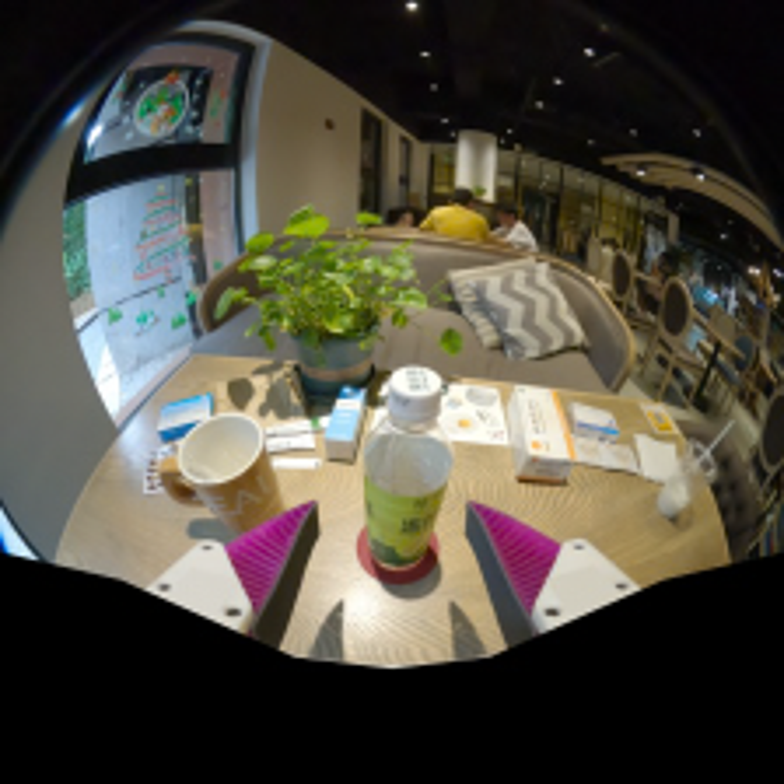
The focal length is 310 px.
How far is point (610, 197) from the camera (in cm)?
395.5
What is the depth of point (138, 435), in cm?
39.4
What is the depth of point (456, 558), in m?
0.292
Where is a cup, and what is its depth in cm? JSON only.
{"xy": [225, 467], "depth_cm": 29.0}
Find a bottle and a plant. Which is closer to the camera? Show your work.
Bottle: at (411, 460), depth ~ 17.1 cm
Plant: at (323, 288), depth ~ 38.8 cm
Comparison: 17.1 < 38.8
Answer: bottle
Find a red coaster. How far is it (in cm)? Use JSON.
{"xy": [414, 572], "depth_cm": 27.7}
